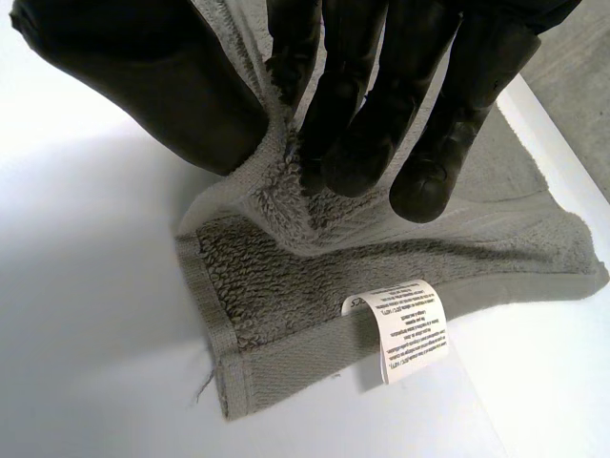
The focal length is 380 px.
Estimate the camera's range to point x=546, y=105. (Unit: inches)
23.9 in
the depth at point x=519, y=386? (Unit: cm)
21.0 cm
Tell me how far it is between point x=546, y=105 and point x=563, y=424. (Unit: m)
0.563 m
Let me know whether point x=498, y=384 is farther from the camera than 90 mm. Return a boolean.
true
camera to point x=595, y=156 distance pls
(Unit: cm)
56.6 cm
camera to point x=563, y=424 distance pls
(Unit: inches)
8.3 in
